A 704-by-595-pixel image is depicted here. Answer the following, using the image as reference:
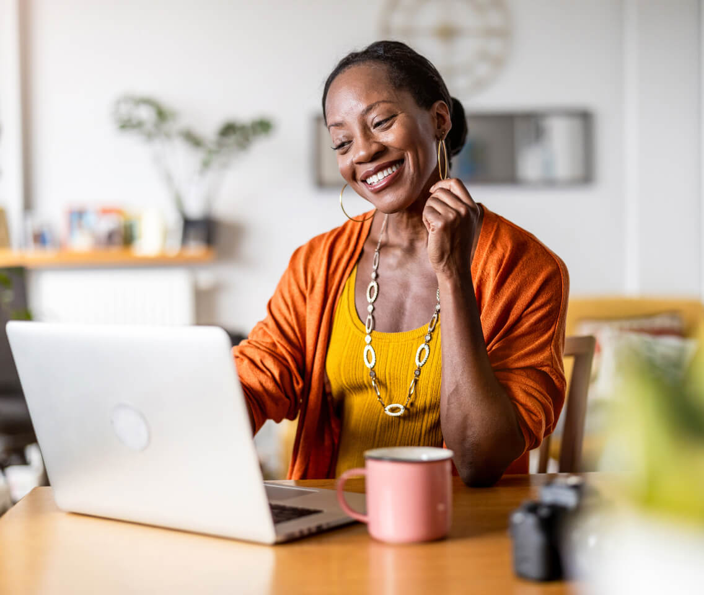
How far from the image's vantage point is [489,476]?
104cm

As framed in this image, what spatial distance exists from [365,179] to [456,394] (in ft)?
1.49

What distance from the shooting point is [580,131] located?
4.18 meters

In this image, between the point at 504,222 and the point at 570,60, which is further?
the point at 570,60

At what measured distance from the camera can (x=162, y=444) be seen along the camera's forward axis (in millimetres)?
790

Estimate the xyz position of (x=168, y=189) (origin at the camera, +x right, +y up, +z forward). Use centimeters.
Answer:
(-93, 55, 412)

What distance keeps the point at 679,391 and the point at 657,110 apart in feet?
13.9

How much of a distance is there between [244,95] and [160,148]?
1.64 feet

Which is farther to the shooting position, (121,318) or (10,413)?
(121,318)

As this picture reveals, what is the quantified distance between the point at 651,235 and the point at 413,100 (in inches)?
126

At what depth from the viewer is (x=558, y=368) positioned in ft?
3.91

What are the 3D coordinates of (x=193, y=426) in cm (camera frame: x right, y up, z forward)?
(-15, -12, 76)

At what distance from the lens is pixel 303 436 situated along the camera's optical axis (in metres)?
1.39

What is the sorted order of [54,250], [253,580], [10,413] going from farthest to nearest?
[54,250] > [10,413] > [253,580]

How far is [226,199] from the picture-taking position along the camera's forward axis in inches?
163

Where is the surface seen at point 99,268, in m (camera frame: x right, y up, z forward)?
(-1.28, 0.15, 4.14)

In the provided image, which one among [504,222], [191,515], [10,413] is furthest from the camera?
[10,413]

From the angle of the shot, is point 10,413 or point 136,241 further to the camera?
point 136,241

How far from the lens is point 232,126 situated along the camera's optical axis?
3.94 metres

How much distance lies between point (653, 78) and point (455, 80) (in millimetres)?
1011

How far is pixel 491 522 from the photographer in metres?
0.85

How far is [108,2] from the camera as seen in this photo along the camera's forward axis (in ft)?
13.4

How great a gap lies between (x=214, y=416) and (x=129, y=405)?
11 centimetres
